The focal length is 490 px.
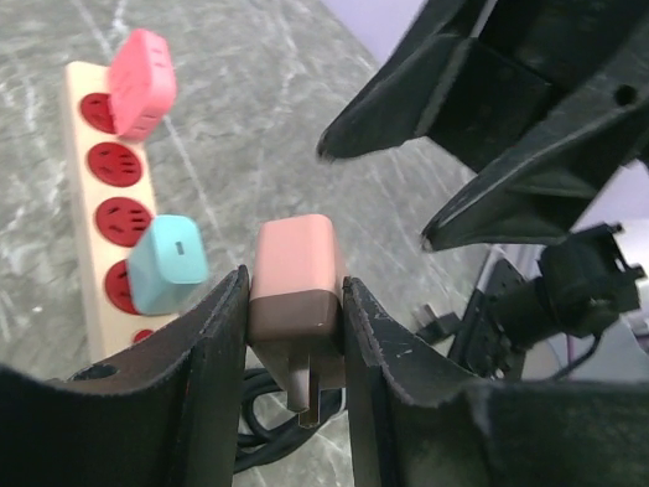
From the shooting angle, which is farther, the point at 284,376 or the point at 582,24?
the point at 582,24

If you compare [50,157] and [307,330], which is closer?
[307,330]

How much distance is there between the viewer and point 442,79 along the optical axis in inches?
8.17

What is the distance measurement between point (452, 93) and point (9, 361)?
263 mm

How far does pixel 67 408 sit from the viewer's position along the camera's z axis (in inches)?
1.27

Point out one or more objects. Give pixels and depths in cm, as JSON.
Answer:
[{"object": "power strip", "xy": [79, 212], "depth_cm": 30.1}, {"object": "pale pink plug", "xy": [295, 262], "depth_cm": 14.4}, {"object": "coral plug", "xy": [143, 82], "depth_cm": 30.3}, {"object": "turquoise plug", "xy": [167, 264], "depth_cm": 25.5}]

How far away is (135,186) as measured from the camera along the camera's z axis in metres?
0.320

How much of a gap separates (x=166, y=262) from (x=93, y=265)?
5.7 centimetres

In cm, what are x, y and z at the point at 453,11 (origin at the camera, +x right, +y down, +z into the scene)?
(5.0, -8.9, 18.3)

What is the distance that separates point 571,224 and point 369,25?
60.5 cm

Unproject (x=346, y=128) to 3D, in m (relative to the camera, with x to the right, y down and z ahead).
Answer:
(0.008, -0.043, 0.181)

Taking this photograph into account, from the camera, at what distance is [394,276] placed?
0.479 meters

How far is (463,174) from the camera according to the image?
0.685 m

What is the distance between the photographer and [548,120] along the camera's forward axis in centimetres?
16.0

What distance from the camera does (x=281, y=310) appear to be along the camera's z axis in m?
0.110

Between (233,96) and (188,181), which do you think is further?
(233,96)

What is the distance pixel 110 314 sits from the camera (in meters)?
0.271

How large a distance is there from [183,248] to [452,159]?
51.0 centimetres
